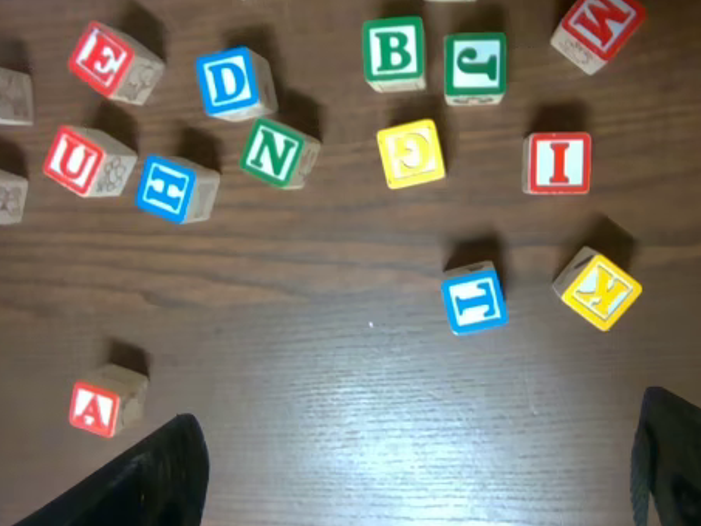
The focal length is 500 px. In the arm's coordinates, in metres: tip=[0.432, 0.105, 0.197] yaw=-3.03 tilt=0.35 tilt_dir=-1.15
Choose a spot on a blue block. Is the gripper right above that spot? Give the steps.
Blue block: pixel (469, 291)
Spot straight below the gripper: (442, 293)
Error right in the picture: about 0.014 m
Error up in the picture: about 0.001 m
Picture right, in the arm's axes = (cos(yaw), sin(yaw)) = (cos(-3.03), sin(-3.03)) = (-0.994, -0.111)
Picture up, in the arm's axes = (-sin(yaw), cos(yaw)) = (0.111, -0.994)
Move = error right * picture right + error up * picture up = 0.014 * (-0.994, -0.111) + 0.001 * (0.111, -0.994) = (-0.014, -0.003) m
Target = tip + move = (0.432, 0.105) + (-0.014, -0.003) = (0.418, 0.102) m
Length of the move = sqrt((-0.014)^2 + (-0.003)^2) = 0.014 m
Lined up (within 0.02 m)? 0.014 < 0.02, so yes
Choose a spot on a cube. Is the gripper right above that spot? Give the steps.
Cube: pixel (598, 290)
Spot straight below the gripper: (442, 293)
Error right in the picture: about 0.080 m
Error up in the picture: about 0.004 m
Picture right, in the arm's axes = (cos(yaw), sin(yaw)) = (cos(-3.03), sin(-3.03)) = (-0.994, -0.111)
Picture up, in the arm's axes = (-sin(yaw), cos(yaw)) = (0.111, -0.994)
Move = error right * picture right + error up * picture up = 0.080 * (-0.994, -0.111) + 0.004 * (0.111, -0.994) = (-0.079, -0.013) m
Target = tip + move = (0.432, 0.105) + (-0.079, -0.013) = (0.353, 0.092) m
Length of the move = sqrt((-0.079)^2 + (-0.013)^2) = 0.080 m
Lined up (within 0.02 m)? 0.080 >= 0.02, so no
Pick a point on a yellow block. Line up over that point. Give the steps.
Yellow block: pixel (407, 143)
Spot straight below the gripper: (442, 293)
Error right in the picture: about -0.018 m
Error up in the picture: about 0.078 m
Picture right, in the arm's axes = (cos(yaw), sin(yaw)) = (cos(-3.03), sin(-3.03)) = (-0.994, -0.111)
Picture up, in the arm's axes = (-sin(yaw), cos(yaw)) = (0.111, -0.994)
Move = error right * picture right + error up * picture up = -0.018 * (-0.994, -0.111) + 0.078 * (0.111, -0.994) = (0.027, -0.076) m
Target = tip + move = (0.432, 0.105) + (0.027, -0.076) = (0.459, 0.029) m
Length of the move = sqrt(0.027^2 + (-0.076)^2) = 0.081 m
Lined up before the move (within 0.02 m)? 0.081 >= 0.02, so no
